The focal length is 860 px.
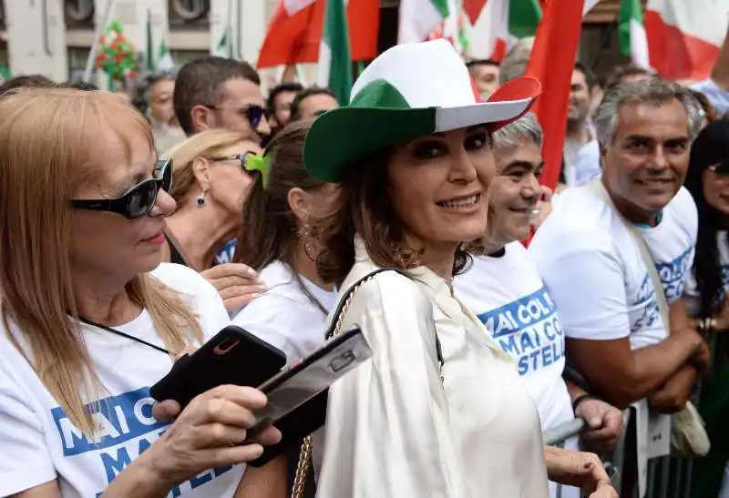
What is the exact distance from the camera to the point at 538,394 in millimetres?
2758

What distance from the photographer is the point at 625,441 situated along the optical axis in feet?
10.5

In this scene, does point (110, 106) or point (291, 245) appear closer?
point (110, 106)

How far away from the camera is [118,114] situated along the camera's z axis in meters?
1.69

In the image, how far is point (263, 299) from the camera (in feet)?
8.58

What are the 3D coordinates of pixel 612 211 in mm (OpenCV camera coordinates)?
(970, -146, 3371)

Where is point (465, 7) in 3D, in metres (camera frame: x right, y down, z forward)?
(0.78, -1.87, 6.67)

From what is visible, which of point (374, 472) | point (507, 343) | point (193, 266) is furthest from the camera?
point (193, 266)

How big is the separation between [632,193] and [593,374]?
29.2 inches

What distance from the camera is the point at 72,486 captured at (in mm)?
1567

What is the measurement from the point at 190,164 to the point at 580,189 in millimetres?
1572

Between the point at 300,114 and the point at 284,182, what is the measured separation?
268 centimetres

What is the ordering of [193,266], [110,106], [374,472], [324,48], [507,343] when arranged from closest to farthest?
[374,472]
[110,106]
[507,343]
[193,266]
[324,48]

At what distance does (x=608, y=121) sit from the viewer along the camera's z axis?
140 inches

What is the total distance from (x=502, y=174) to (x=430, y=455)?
174cm

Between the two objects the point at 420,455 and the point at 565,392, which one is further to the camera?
the point at 565,392

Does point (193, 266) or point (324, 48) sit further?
point (324, 48)

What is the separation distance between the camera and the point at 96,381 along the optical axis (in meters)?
1.64

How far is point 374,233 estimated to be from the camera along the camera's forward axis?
71.9 inches

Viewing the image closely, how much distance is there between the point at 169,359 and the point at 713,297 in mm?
2870

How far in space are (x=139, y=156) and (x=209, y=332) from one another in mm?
459

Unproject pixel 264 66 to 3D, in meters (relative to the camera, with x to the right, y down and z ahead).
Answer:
(-0.72, -1.32, 6.24)

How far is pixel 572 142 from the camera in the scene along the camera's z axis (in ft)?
22.5
